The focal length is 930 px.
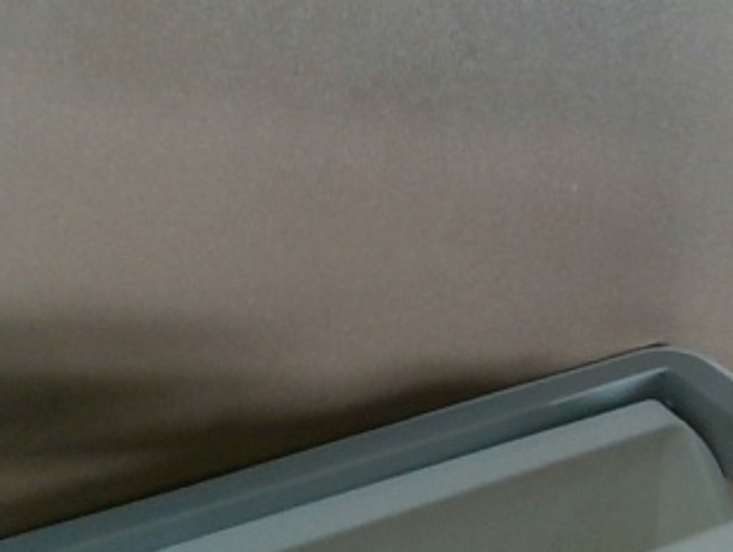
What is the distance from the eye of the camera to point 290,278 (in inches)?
8.24

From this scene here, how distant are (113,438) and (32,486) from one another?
0.020m

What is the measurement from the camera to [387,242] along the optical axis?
0.213 m

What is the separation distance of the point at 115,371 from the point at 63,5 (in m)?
0.075

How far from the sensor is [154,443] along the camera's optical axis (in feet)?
0.701

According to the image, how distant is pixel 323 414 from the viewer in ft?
0.740

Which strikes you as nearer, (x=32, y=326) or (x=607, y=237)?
(x=32, y=326)

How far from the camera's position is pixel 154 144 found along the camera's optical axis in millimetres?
189

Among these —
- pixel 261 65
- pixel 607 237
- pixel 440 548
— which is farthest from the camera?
pixel 607 237

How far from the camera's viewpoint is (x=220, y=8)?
0.183 metres

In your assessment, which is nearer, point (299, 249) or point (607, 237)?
point (299, 249)

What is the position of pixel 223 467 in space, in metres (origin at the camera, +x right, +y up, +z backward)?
(-0.034, -0.045, -0.222)

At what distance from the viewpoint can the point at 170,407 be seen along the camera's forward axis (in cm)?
21.1

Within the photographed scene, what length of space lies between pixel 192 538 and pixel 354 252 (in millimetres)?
75

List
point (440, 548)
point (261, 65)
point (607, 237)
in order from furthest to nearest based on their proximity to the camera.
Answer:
1. point (607, 237)
2. point (440, 548)
3. point (261, 65)

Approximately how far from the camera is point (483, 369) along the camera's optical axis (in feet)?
0.774

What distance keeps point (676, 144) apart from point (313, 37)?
0.097 m

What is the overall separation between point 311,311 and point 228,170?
39 mm

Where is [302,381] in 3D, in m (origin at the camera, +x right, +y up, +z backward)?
(-0.015, -0.025, -0.220)

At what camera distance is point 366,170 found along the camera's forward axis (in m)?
0.205

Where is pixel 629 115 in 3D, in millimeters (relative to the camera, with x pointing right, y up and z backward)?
(64, 39, -221)

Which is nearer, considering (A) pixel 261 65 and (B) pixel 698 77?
(A) pixel 261 65

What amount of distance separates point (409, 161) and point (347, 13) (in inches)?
1.37
